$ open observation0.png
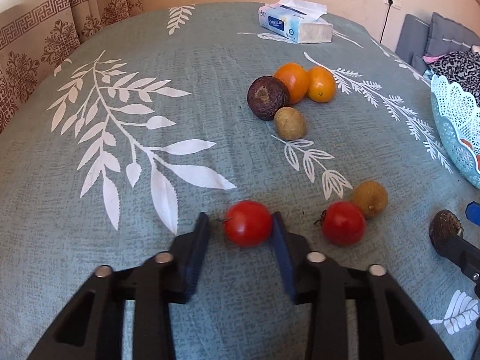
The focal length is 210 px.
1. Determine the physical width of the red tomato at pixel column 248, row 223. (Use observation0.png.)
About 1.1 inches
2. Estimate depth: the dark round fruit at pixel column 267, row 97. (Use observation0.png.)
About 6.8 inches
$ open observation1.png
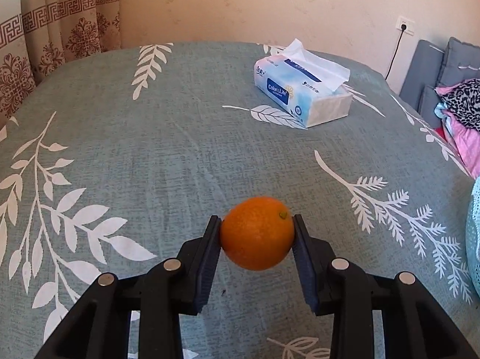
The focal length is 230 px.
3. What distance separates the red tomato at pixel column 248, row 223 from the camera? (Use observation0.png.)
About 4.2 inches
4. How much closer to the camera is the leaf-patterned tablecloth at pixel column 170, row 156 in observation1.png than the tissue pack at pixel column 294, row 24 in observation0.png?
2.6 inches
